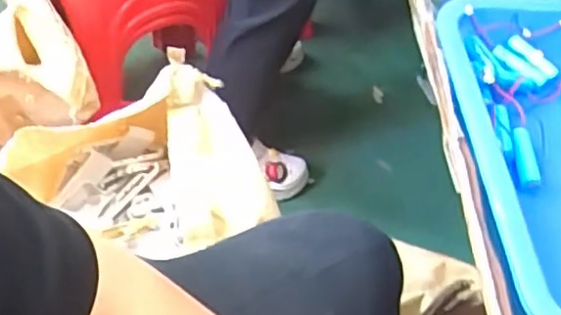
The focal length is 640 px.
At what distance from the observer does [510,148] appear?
18.72 inches

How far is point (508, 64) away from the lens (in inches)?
20.87

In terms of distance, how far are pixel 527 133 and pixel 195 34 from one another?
1.053 m

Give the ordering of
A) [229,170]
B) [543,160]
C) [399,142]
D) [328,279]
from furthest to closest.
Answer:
[399,142] → [229,170] → [328,279] → [543,160]

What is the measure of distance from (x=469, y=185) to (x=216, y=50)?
70.1 centimetres

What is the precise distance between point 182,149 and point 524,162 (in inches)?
16.55

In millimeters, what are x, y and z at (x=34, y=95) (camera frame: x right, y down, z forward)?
(-380, -96, 966)

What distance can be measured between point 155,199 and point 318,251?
12.68 inches

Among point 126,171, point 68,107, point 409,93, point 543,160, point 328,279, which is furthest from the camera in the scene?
point 409,93

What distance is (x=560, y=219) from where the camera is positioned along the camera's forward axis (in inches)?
17.81

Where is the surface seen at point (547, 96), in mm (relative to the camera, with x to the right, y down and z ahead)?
(211, -48, 521)

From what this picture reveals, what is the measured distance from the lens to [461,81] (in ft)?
1.689

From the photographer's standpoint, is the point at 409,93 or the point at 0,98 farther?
the point at 409,93

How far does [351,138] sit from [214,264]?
34.43 inches

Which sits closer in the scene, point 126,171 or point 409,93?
point 126,171

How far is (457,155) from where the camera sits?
0.490 meters

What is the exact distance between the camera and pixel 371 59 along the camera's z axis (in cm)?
159.1

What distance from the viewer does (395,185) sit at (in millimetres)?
1416

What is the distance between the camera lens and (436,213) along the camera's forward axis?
55.55 inches

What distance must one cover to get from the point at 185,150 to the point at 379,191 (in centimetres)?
73.7

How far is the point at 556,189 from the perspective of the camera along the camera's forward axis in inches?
18.32

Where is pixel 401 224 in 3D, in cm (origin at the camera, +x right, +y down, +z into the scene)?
(26.5, 14.7, 142.5)

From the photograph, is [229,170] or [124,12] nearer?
[229,170]
